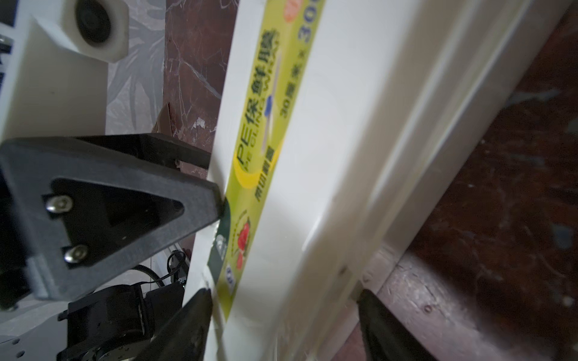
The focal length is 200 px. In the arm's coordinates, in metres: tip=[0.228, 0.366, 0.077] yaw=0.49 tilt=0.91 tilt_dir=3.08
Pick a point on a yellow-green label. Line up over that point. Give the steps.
Yellow-green label: pixel (292, 16)
Spot straight below the gripper: (283, 297)
Gap right in the picture ~ 0.028 m
Gap up in the picture ~ 0.094 m
Picture right, in the arm's axes = (cos(yaw), sin(yaw)) = (cos(0.49), sin(0.49)) = (0.882, 0.471)
Picture up, in the arm's axes = (-sin(yaw), cos(yaw)) = (-0.471, 0.882)
Move = gap right * picture right + gap up * picture up = 0.028 * (0.882, 0.471) + 0.094 * (-0.471, 0.882) = (-0.020, 0.096) m
Target = tip + move = (0.228, 0.366) + (-0.020, 0.096) = (0.208, 0.462) m
Distance to move = sqrt((-0.020)**2 + 0.096**2) = 0.098 m
Lined up before moving (within 0.02 m)? 0.098 >= 0.02, so no
